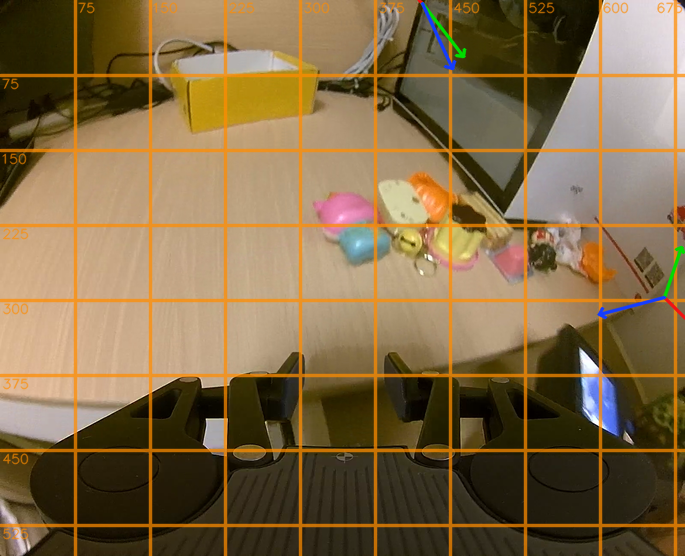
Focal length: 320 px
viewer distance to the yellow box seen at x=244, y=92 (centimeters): 36.1
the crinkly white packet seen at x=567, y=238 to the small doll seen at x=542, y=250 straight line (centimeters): 7.7
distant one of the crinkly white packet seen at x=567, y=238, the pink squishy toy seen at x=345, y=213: crinkly white packet
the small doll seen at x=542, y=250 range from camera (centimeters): 29.1
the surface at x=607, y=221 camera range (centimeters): 34.3
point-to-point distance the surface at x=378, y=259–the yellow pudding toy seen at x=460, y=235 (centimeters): 7.4
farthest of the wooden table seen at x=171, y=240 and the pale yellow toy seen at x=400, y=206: pale yellow toy
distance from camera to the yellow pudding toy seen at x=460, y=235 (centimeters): 26.0
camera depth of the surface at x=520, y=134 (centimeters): 27.4
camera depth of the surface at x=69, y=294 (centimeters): 18.5
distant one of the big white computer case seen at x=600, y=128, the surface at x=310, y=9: surface at x=310, y=9
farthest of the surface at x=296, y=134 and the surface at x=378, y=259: surface at x=296, y=134
